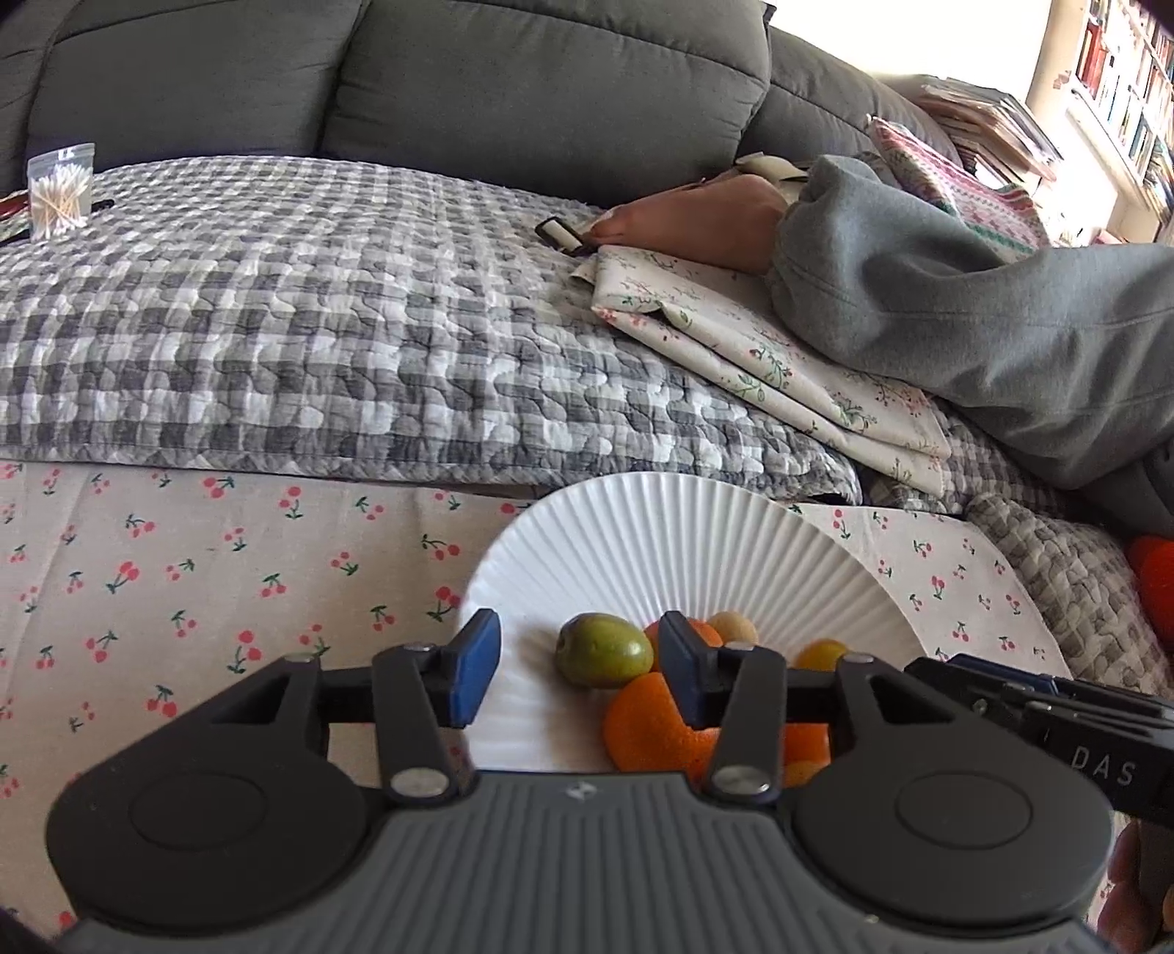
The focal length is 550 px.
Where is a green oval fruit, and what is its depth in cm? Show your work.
Position in the image: (601, 650)
Edges: (604, 613), (604, 688)
Size in the image = 688 - 613 = 75 px
Physical size ≈ 2.7 cm
Depth = focal length * physical size / size in the image = 550 * 2.7 / 75 = 19.8 cm
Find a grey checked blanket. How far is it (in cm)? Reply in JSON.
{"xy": [291, 316], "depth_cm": 25.7}
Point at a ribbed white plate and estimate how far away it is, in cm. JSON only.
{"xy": [633, 548], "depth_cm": 24.3}
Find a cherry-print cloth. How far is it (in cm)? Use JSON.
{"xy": [148, 588], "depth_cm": 18.3}
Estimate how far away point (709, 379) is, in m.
0.340
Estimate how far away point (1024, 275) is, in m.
0.324
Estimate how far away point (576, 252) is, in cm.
46.0
